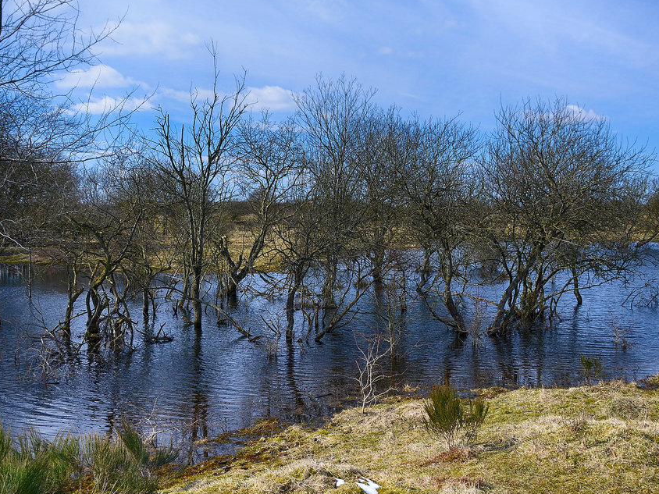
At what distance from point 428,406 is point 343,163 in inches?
642

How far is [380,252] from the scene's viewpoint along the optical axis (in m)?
16.8

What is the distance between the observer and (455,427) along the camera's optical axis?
7012 millimetres

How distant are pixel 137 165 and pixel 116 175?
838 millimetres

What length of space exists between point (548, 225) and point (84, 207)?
43.9 ft

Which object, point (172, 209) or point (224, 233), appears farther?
point (224, 233)

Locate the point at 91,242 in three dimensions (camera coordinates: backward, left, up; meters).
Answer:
(-16.35, 7.63, 0.15)

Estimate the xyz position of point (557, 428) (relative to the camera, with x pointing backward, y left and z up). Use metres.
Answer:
(-6.77, -2.93, -2.35)

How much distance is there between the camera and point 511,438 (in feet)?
22.2

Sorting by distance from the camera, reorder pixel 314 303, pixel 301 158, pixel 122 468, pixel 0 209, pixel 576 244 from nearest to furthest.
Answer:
pixel 122 468 < pixel 0 209 < pixel 576 244 < pixel 314 303 < pixel 301 158

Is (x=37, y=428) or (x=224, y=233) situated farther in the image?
(x=224, y=233)

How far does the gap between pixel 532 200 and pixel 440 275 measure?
3.82 meters

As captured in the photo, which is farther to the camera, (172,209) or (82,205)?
(172,209)

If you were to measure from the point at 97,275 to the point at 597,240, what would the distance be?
15.3 m

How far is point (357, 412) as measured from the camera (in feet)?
32.1

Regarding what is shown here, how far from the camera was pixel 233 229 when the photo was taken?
2709 cm

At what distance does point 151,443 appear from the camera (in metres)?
7.98

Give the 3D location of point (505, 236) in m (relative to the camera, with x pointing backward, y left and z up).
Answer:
(-15.81, -5.31, 0.33)

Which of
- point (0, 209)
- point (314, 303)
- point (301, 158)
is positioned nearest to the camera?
point (0, 209)

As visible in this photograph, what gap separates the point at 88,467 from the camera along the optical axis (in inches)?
261

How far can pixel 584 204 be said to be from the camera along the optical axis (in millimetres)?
14863

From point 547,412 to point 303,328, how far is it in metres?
11.0

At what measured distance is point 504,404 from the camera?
372 inches
